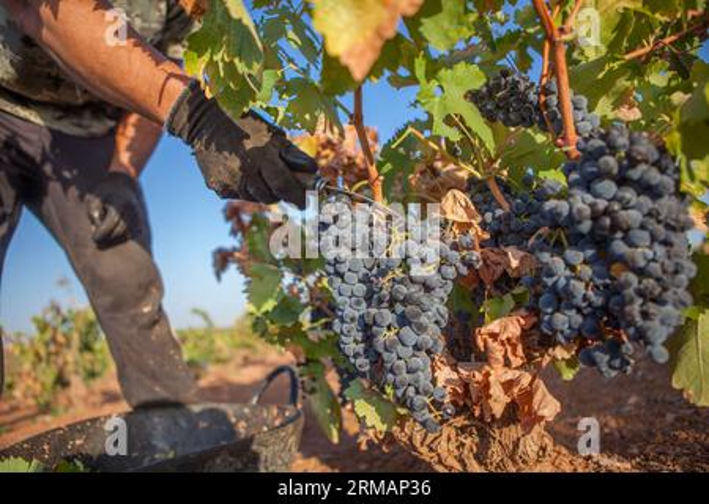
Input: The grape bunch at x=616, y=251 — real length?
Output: around 7.0 in
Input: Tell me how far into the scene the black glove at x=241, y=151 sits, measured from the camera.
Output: Somewhere near 29.7 in.
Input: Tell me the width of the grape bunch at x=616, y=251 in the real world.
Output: 4.5 in
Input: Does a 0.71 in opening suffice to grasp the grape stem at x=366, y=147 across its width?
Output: yes
